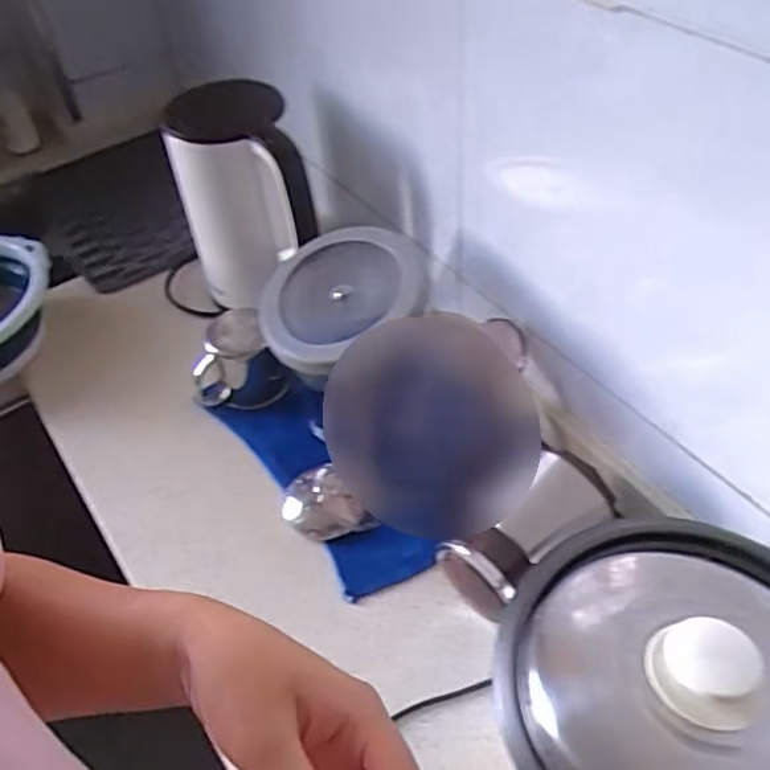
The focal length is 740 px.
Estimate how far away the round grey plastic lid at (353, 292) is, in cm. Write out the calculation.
Opposite edges: (267, 345), (412, 243)
Physical size ≈ 16.4 cm
Apparent size = √((412 − 267)² + (345 − 243)²) = 177 px
Depth = focal length × physical size ÷ apparent size = 740 × 16.4 ÷ 177 = 68.6 cm
